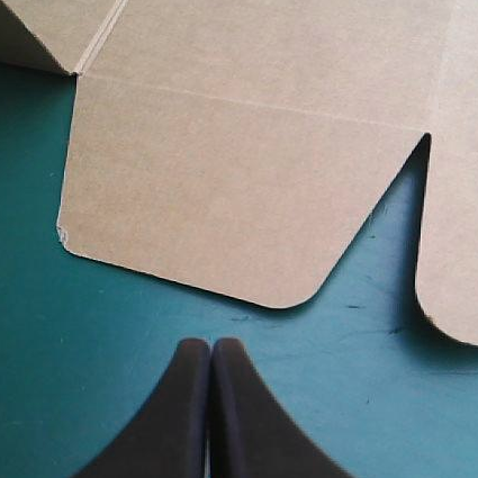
> If I want the fingers aimed exactly at the box at 227,180, how do I shift them without going forward?
right 1.0 cm / up 0.3 cm
> In this picture, how far from the camera is the box at 227,180?
26.4 cm
